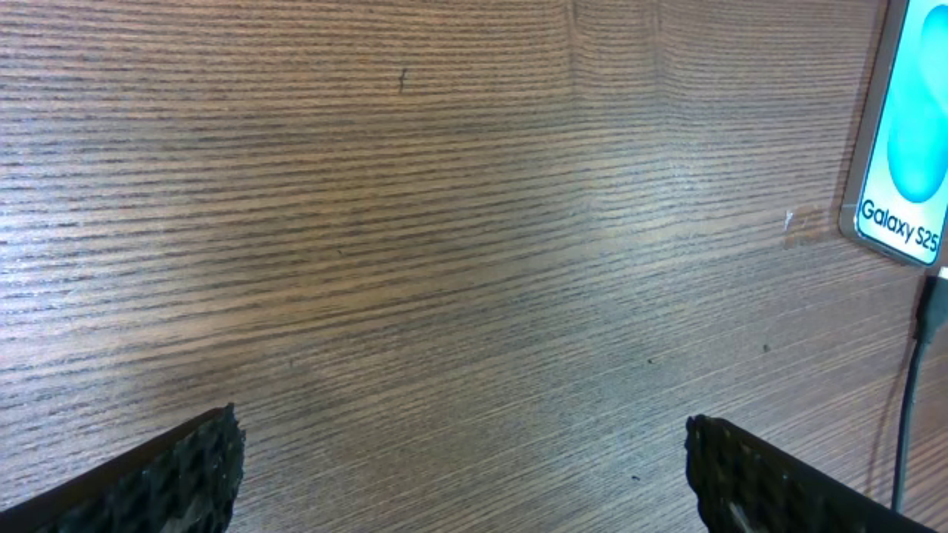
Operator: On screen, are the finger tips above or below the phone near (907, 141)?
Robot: Below.
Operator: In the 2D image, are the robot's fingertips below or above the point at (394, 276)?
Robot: Below.
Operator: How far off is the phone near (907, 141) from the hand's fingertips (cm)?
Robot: 25.4 cm.
